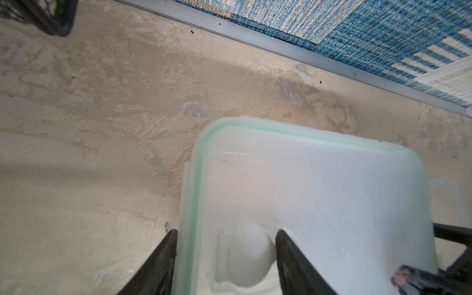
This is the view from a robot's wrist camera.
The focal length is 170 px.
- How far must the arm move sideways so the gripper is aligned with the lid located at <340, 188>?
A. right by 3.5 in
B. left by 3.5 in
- A.
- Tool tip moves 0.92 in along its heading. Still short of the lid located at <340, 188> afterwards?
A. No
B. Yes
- B.
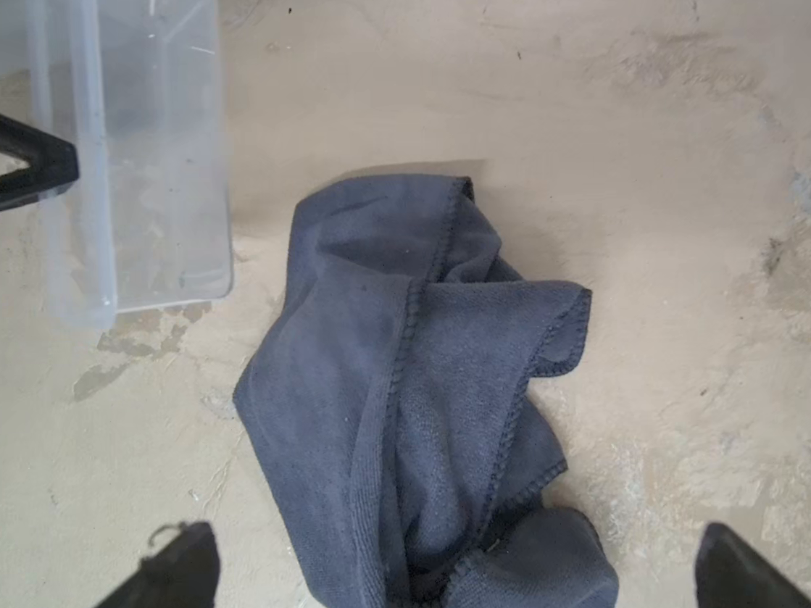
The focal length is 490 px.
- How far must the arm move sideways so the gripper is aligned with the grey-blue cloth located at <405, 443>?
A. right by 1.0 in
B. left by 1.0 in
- B.
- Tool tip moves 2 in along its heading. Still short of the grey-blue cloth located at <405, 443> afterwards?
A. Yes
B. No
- A.
